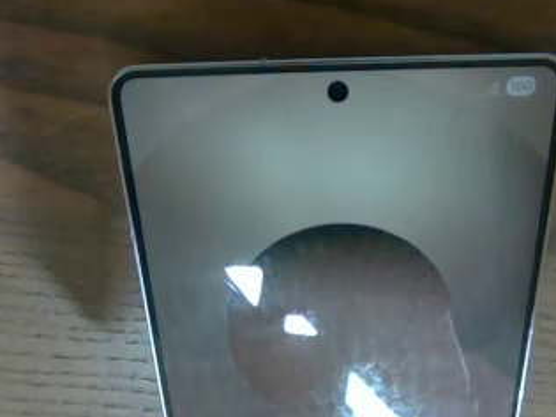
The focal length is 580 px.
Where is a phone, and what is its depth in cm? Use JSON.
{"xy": [338, 179], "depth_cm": 10.5}
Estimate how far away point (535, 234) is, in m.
0.11
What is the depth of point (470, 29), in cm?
10.2
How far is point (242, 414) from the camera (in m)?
0.13
